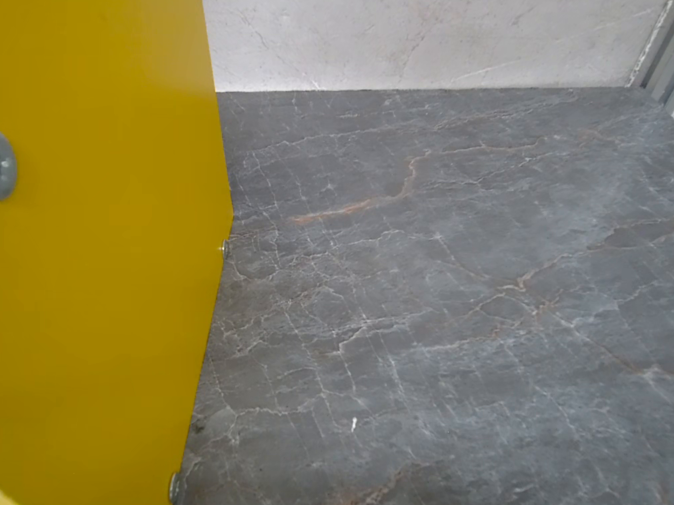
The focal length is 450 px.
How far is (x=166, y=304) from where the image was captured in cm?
15.4

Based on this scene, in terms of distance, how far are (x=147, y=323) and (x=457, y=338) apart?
149mm

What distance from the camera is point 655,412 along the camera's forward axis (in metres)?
0.20

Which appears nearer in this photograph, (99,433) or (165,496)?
(99,433)

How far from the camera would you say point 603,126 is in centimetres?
37.4

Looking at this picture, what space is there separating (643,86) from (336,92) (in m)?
0.28

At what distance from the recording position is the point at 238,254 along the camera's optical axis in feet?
0.86

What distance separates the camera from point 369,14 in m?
0.41

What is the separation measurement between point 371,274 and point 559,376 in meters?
0.10

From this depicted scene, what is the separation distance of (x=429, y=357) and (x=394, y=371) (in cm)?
1.9

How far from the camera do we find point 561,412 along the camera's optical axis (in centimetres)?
19.9

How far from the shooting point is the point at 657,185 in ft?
1.05

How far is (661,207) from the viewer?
1.000ft

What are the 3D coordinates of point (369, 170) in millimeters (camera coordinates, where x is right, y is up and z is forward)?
(20, 52, 325)

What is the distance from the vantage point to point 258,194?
11.89 inches

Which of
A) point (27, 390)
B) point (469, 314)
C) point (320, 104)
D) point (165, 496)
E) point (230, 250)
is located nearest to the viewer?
point (27, 390)

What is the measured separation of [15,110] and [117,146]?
0.04m

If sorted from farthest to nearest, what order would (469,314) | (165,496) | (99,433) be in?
1. (469,314)
2. (165,496)
3. (99,433)

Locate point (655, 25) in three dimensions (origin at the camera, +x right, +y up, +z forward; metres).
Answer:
(0.265, 0.175, 0.431)

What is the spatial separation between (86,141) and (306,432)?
135mm

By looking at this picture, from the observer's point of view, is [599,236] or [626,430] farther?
[599,236]

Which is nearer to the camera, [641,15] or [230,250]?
[230,250]

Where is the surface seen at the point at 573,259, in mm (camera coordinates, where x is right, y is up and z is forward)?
(131, -6, 269)
